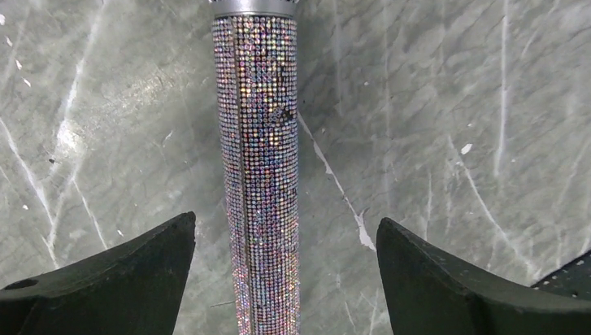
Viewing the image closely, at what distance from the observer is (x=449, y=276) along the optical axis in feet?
0.271

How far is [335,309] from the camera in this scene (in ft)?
0.800

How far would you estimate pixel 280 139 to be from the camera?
0.165 meters

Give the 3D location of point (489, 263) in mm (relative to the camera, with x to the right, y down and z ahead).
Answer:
(145, 71, 256)

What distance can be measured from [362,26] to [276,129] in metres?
0.084

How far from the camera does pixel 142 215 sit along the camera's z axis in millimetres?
205

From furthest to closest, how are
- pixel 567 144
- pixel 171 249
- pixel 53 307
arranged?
pixel 567 144, pixel 171 249, pixel 53 307

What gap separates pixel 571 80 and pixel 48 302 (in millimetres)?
291

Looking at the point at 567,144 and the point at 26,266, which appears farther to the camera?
the point at 567,144

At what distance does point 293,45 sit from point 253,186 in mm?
68

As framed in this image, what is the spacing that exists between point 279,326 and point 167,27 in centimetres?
17.1

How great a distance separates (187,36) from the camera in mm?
184

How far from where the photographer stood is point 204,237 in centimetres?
21.4

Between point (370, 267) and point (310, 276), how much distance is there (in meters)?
0.042

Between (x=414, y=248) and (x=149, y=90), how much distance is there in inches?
6.11

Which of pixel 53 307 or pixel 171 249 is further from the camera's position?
pixel 171 249

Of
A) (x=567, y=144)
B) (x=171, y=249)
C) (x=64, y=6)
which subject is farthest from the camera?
(x=567, y=144)

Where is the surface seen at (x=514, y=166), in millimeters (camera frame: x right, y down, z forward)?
(150, -1, 237)

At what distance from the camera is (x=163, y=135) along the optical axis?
195 mm

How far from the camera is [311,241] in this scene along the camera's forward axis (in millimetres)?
227

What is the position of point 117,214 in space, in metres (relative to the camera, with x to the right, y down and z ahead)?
(-0.103, 0.027, 0.202)

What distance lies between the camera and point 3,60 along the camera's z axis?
0.174m

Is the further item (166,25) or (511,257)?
(511,257)
